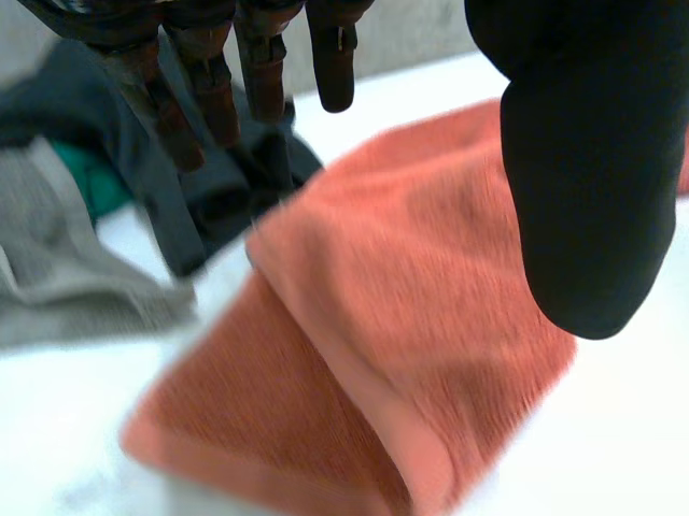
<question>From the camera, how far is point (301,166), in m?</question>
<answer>Its depth is about 0.342 m.</answer>
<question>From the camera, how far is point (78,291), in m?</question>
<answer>Its depth is about 0.236 m.</answer>
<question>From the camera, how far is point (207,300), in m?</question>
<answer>Its depth is about 0.265 m.</answer>
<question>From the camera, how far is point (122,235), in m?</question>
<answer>Its depth is about 0.341 m.</answer>
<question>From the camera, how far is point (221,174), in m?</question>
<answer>Its depth is about 0.307 m.</answer>
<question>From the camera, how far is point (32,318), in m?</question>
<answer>Its depth is about 0.246 m.</answer>
